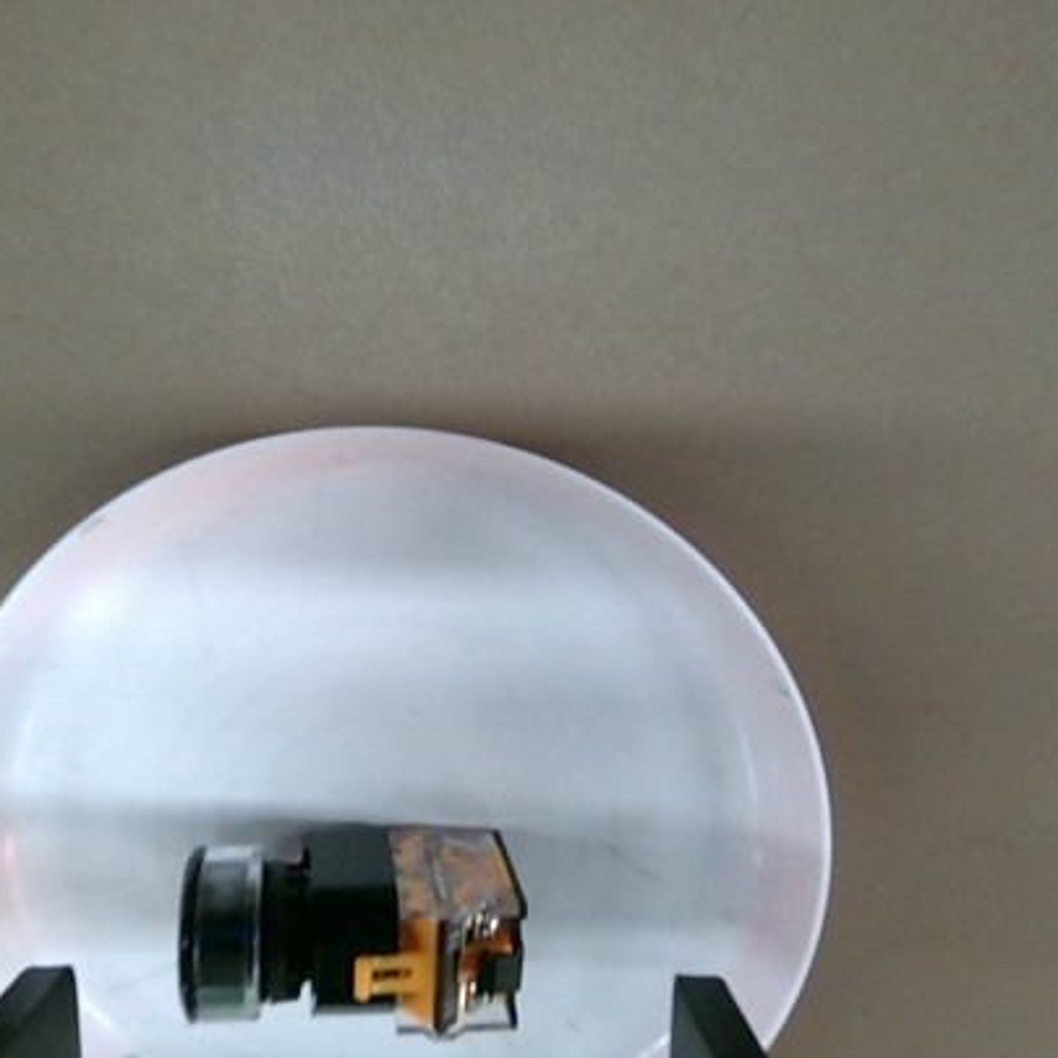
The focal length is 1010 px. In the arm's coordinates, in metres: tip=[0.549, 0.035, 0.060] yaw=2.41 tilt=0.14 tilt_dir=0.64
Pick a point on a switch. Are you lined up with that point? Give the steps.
Switch: pixel (353, 931)
Where the gripper would land: (397, 898)
Offset right in the image: about -0.008 m
Offset up in the image: about -0.005 m
Image right, in the arm's axes = (cos(yaw), sin(yaw)) = (cos(2.41), sin(2.41)) = (-0.744, 0.668)
Image up, in the arm's axes = (-sin(yaw), cos(yaw)) = (-0.668, -0.744)
Move = offset right * image right + offset up * image up = -0.008 * (-0.744, 0.668) + (-0.005) * (-0.668, -0.744) = (0.009, -0.002) m
Goal = tip + move = (0.549, 0.035) + (0.009, -0.002) = (0.558, 0.033) m
Length of the move = sqrt(0.009^2 + (-0.002)^2) = 0.009 m
Lined up (within 0.02 m)? 0.009 < 0.02, so yes
